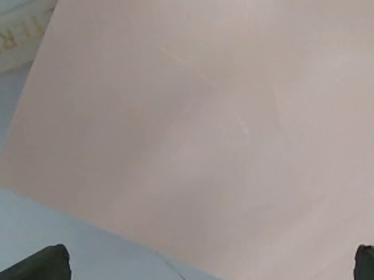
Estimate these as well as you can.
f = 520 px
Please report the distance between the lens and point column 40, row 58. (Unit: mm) 253 mm.
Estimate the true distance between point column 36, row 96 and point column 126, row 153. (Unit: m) 0.051 m.
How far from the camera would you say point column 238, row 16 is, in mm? 243 mm.
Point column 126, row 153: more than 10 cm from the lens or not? Yes.
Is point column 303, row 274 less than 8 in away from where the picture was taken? No.
